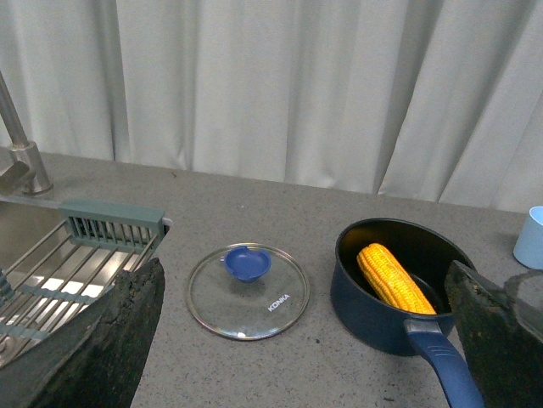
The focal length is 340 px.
[request] fingers -> the corn at column 387, row 276: lateral, vertical, depth?
[reply] Go 13.5 centimetres right, 21.6 centimetres down and 24.4 centimetres forward.
